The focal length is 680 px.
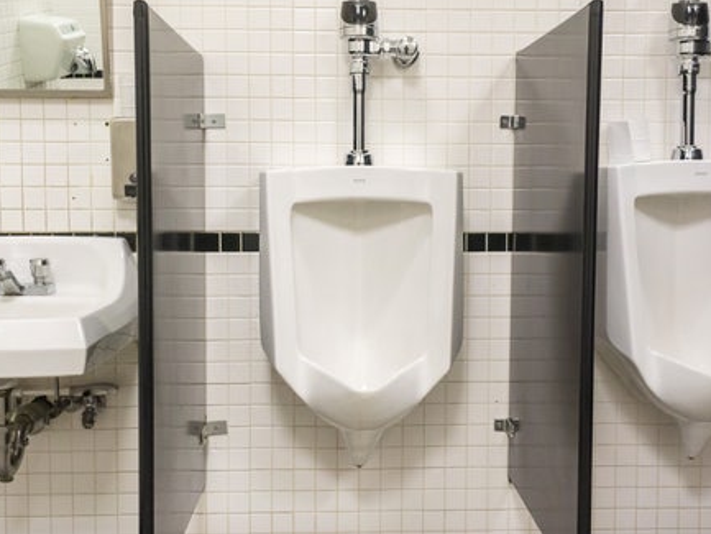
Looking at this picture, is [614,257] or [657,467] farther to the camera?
[657,467]

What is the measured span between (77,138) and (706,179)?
4.94 feet

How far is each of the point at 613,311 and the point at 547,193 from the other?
0.35 metres

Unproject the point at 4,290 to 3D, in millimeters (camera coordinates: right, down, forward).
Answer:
(-826, 52, 1620)

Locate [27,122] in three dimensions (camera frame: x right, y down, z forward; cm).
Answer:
(-82, -36, 169)

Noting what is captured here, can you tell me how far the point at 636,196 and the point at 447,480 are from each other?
0.86 meters

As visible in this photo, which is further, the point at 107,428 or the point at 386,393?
the point at 107,428

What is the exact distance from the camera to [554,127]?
134 centimetres

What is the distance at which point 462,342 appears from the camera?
5.45 feet

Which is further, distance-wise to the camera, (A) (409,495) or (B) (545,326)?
(A) (409,495)

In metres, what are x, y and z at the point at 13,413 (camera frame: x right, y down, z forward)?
(-0.78, 0.33, 1.59)

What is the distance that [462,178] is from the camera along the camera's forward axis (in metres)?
1.59

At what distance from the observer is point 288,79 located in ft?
5.50

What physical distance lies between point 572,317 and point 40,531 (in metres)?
1.44

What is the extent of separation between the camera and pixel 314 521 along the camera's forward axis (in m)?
1.80

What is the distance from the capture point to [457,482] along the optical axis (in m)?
1.79

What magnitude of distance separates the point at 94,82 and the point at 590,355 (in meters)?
1.31

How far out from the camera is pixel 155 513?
4.08 ft

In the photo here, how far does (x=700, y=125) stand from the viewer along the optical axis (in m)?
1.71

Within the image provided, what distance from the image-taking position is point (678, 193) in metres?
1.51

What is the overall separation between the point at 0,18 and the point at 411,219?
111cm
